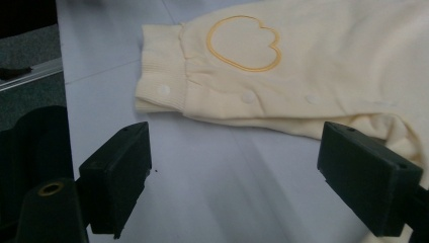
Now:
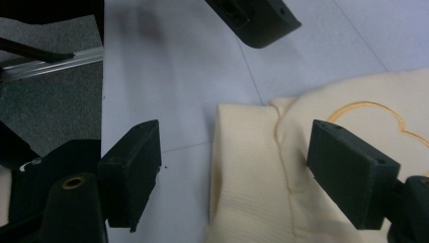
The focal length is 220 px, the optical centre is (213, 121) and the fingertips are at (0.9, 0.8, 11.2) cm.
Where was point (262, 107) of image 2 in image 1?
[172, 26]
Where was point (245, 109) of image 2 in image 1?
[160, 28]
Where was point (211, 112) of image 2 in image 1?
[139, 35]
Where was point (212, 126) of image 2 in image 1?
[142, 47]
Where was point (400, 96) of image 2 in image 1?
[262, 12]
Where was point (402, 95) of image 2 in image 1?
[264, 11]
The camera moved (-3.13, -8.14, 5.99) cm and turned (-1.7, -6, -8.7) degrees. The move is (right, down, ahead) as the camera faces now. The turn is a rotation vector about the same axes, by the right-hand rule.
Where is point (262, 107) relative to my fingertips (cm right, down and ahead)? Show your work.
In image 1: (172, 26)
Lens distortion: small
Corrected for the turn = (172, 26) rotated by (1.7, 6, 8.7) degrees = (210, 16)
Parallax in y = 16 - 107 = -91 px
Pixels from centre = 16 - 121 = -105 px
Depth = (focal length * move down - pixels from centre * move ahead) / parallax = (220 * (-8.14) - (-105) * 5.99) / (-91) = (-1790.8 - (-628.95)) / (-91) = -1161.85 / (-91) = 12.8 cm
Right of the camera = (x - centre x) * depth / focal length = (262 - 213) * 12.8 / 220 = 2.9 cm
Down from the camera = (y - centre y) * depth / focal length = (107 - 121) * 12.8 / 220 = -0.8 cm
Offset = (right, down, depth) - fingertips = (2.9, -0.8, 12.8) - (0.9, 0.8, 11.2) = (2.0, -1.6, 1.6) cm
Between the fingers? no
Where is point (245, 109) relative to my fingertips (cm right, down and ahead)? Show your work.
In image 1: (160, 28)
Lens distortion: small
Corrected for the turn = (160, 28) rotated by (1.7, 6, 8.7) degrees = (198, 17)
Parallax in y = 17 - 109 = -92 px
Pixels from centre = 17 - 121 = -104 px
Depth = (focal length * move down - pixels from centre * move ahead) / parallax = (220 * (-8.14) - (-104) * 5.99) / (-92) = (-1790.8 - (-622.96)) / (-92) = -1167.84 / (-92) = 12.7 cm
Right of the camera = (x - centre x) * depth / focal length = (245 - 213) * 12.7 / 220 = 1.8 cm
Down from the camera = (y - centre y) * depth / focal length = (109 - 121) * 12.7 / 220 = -0.7 cm
Offset = (right, down, depth) - fingertips = (1.8, -0.7, 12.7) - (0.9, 0.8, 11.2) = (0.9, -1.5, 1.5) cm
Between the fingers? no
